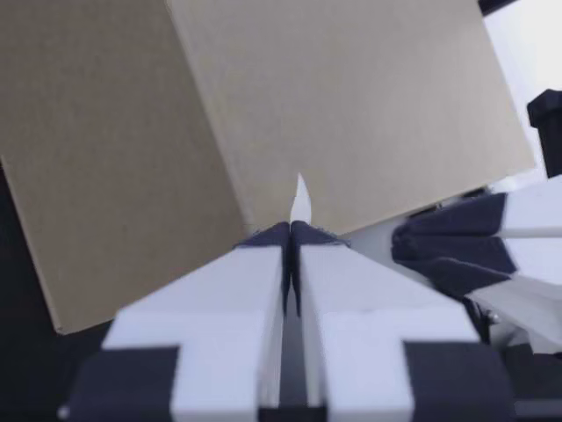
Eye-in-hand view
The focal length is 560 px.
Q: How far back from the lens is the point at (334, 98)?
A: Approx. 23.6 centimetres.
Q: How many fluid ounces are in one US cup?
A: There are 8 US fluid ounces in one US cup.
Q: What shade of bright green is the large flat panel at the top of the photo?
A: It isn't green; it's tan.
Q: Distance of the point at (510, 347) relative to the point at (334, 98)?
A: Approx. 41.8 centimetres.
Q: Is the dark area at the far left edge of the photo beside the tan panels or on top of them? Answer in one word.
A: Beside
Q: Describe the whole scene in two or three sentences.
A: Two flat tan panels meet along a slanted seam and fill much of the upper part of the view. Pale gripper fingers with dark sections reach in from the bottom, and another black and white mechanical part is at the right. The area at the left edge is dark, while the upper right corner is bright.
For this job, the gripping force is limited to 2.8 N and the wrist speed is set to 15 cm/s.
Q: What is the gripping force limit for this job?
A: 2.8 N
